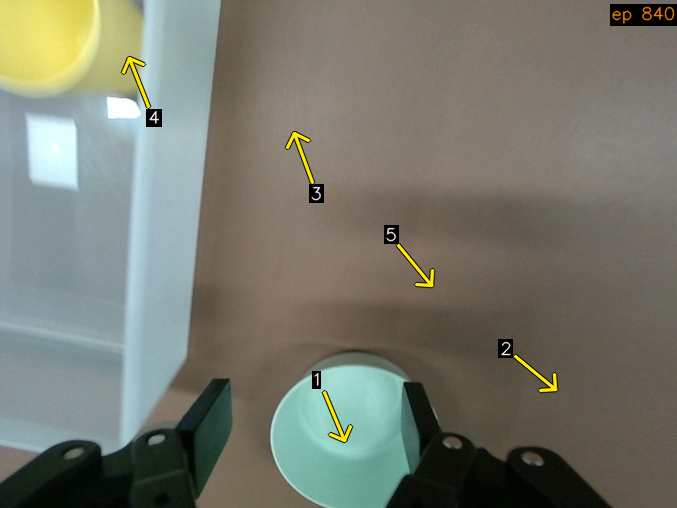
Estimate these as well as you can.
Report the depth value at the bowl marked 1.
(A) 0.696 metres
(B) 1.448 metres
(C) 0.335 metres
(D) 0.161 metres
(C) 0.335 metres

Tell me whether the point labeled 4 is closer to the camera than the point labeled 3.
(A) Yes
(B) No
(A) Yes

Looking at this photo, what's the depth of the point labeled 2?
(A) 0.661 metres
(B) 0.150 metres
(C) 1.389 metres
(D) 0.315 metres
(D) 0.315 metres

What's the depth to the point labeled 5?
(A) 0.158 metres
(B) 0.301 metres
(B) 0.301 metres

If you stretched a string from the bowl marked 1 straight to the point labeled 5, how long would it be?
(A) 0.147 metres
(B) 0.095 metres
(A) 0.147 metres

